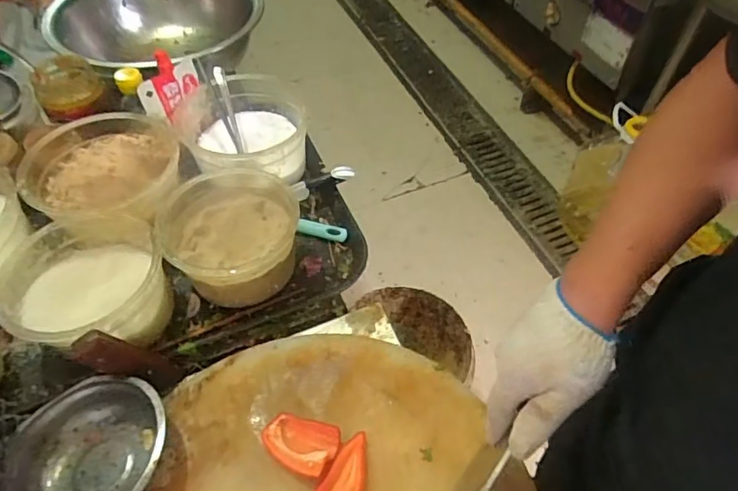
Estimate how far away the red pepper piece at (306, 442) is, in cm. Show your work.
Edge pixels: (261, 432), (337, 453)
Physical span ≈ 7.6 cm
Span in pixels = √((337 - 261)² + (453 - 432)²) = 79 px
Focal length ≈ 520 px
Depth = focal length · physical span / span in pixels = 520 · 7.6 / 79 = 50.0 cm
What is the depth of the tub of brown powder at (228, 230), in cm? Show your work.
Edge pixels: (155, 233), (296, 233)
Physical span ≈ 17.1 cm
Span in pixels = 296 - 155 = 141 px
Depth = focal length · physical span / span in pixels = 520 · 17.1 / 141 = 63.1 cm
